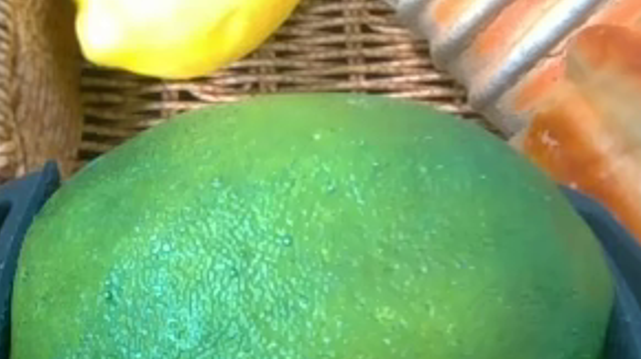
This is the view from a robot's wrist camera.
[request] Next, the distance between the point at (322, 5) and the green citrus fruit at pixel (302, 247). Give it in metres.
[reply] 0.17 m
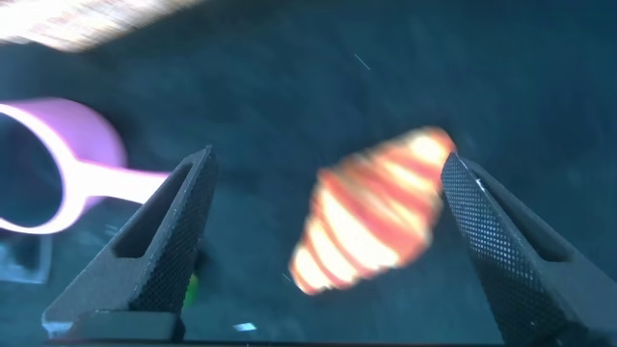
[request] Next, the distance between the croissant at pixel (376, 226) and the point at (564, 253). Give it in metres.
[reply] 0.12 m
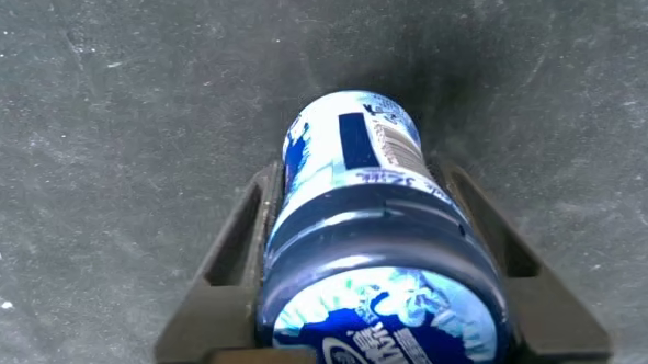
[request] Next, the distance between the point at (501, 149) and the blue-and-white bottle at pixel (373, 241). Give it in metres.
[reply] 0.10 m
